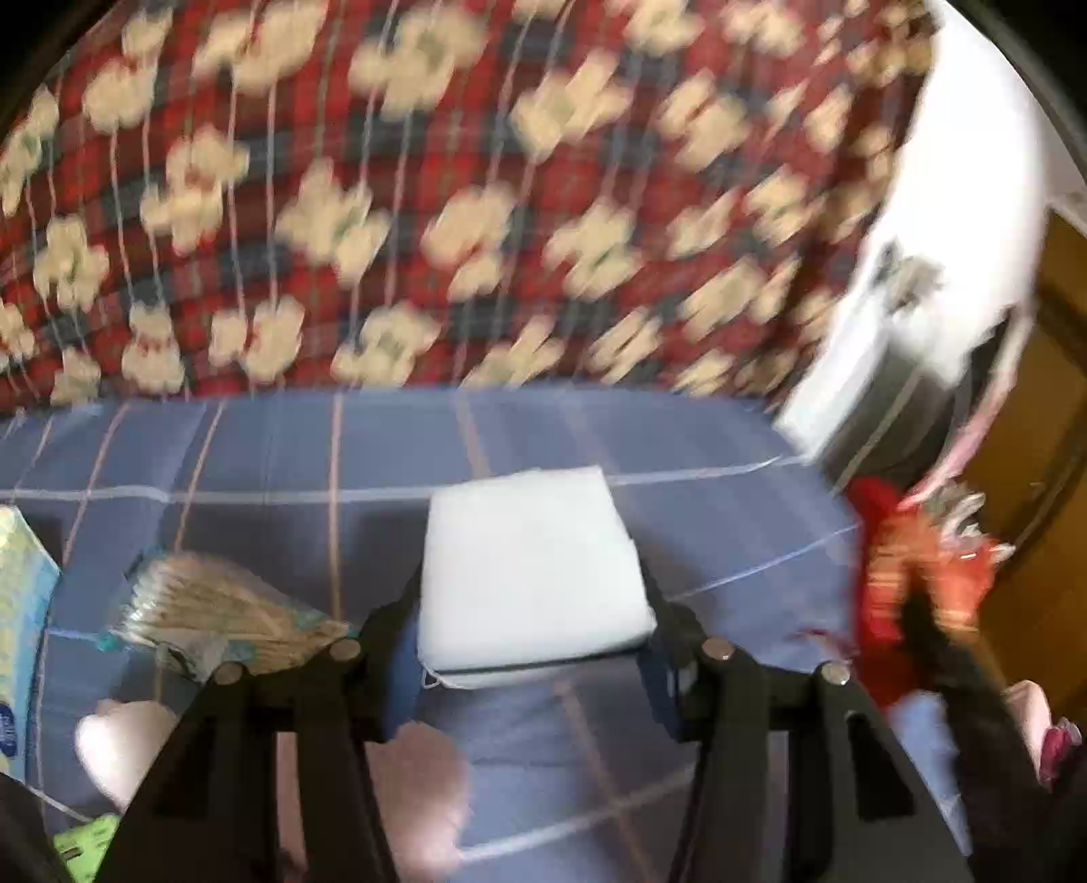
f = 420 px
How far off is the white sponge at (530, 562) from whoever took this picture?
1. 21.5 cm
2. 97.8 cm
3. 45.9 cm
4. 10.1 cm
4

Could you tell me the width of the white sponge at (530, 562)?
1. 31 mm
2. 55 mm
2

